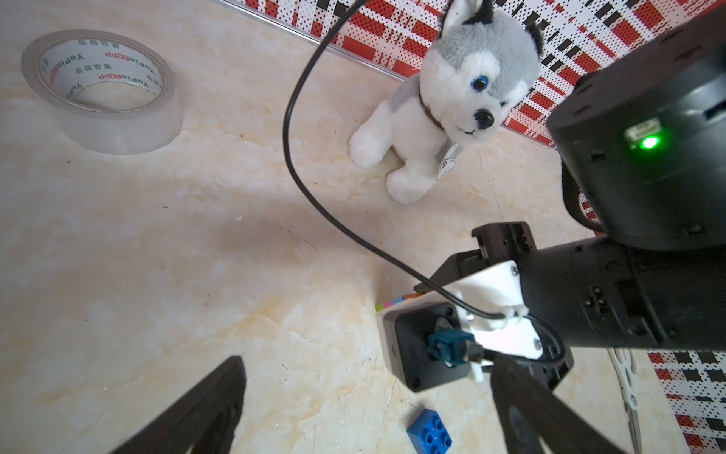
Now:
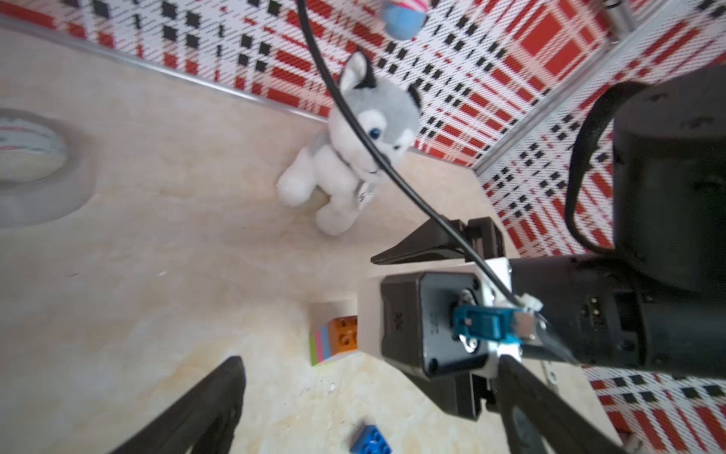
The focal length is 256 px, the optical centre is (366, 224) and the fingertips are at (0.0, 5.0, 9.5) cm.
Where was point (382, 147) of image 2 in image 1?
[486, 101]
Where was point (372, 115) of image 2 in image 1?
[483, 58]
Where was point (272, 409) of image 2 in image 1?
[334, 373]
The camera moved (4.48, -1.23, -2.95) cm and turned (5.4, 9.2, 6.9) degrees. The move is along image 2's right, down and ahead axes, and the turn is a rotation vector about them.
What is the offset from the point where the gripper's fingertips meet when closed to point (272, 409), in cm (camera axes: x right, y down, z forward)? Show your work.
Match in image 1: (334, 373)
Lens distortion: small
Without the rotation = (334, 373) rotated by (-5.4, -9.2, -6.9) degrees = (309, 418)
Disparity in x = 309 - 272 = 37 px
Pixels from centre = 309 - 366 = -57 px
Depth = (focal length × move right - pixels from centre × move ahead) / disparity = (256 × 4.48 - (-57) × (-2.95)) / 37 = (1146.88 - 168.15) / 37 = 978.73 / 37 = 26.5 cm
Right of the camera ≈ -9.9 cm
Down from the camera ≈ 18.1 cm
From the fingertips = (right, down, depth) - fingertips = (-9.9, 18.1, 26.5) - (0.0, 5.0, 9.5) = (-9.9, 13.1, 17.0) cm
Between the fingers? no
